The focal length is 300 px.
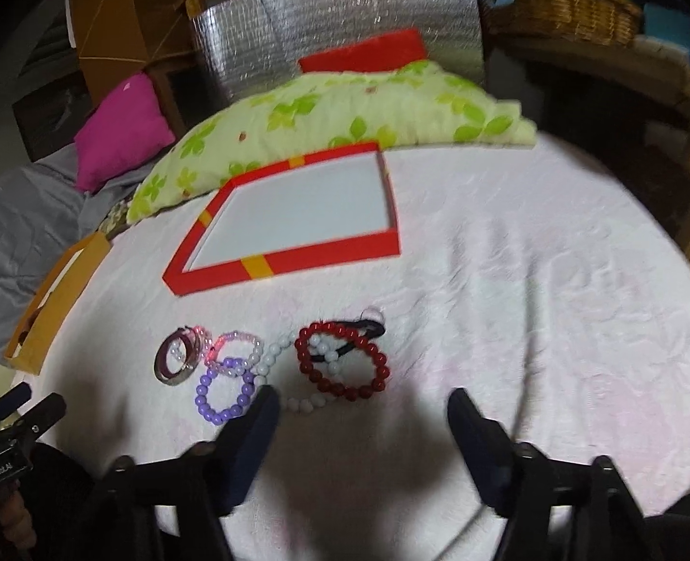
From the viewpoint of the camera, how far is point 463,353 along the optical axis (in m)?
0.19

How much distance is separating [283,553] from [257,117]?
638 mm

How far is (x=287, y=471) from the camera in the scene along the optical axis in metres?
0.16

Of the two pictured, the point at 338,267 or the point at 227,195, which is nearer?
the point at 338,267

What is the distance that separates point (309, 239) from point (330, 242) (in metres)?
0.06

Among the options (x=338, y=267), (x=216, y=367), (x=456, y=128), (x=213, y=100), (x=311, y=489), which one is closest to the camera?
(x=311, y=489)

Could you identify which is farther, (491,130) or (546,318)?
(491,130)

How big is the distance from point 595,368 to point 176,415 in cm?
33.6

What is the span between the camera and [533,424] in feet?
0.46

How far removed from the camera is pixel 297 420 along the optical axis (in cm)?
18.1

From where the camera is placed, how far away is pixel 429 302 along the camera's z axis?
0.732 feet

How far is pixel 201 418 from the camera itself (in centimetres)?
19.7

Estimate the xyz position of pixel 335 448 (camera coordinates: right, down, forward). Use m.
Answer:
(-0.007, 0.104, 0.164)

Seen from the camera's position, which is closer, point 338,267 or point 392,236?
point 392,236

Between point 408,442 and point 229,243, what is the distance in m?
0.31

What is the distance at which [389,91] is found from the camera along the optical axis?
1.457 feet

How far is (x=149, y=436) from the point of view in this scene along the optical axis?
0.636 feet

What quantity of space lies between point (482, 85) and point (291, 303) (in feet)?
3.29

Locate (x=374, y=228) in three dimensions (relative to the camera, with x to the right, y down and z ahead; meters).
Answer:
(0.030, -0.054, 0.307)

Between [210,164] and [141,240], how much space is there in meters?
0.20

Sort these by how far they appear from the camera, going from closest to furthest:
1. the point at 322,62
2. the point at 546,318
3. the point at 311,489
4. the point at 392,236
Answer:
the point at 311,489, the point at 546,318, the point at 392,236, the point at 322,62

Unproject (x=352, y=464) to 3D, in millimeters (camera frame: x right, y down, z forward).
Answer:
(4, 110, 155)

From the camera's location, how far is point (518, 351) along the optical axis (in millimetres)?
177
